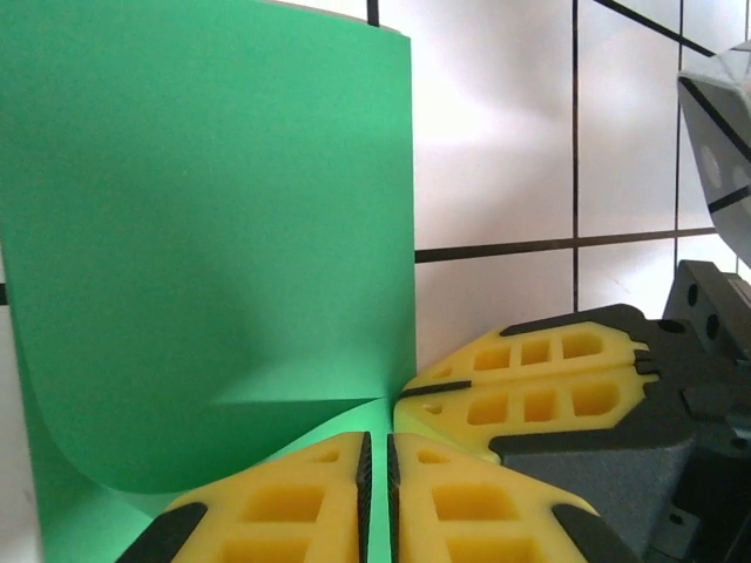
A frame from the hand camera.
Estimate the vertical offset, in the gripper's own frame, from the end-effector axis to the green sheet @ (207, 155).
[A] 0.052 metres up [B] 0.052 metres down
A

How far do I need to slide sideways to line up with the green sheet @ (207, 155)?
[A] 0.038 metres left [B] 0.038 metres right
A

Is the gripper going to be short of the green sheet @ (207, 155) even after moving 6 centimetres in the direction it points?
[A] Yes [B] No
B

